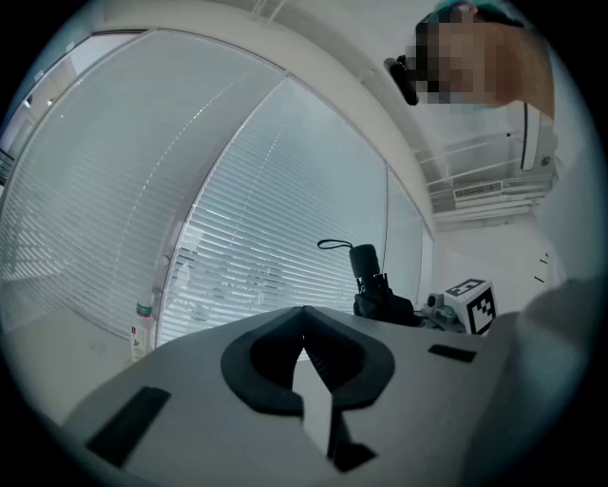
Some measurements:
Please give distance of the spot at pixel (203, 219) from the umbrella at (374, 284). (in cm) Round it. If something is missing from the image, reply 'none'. 48 centimetres
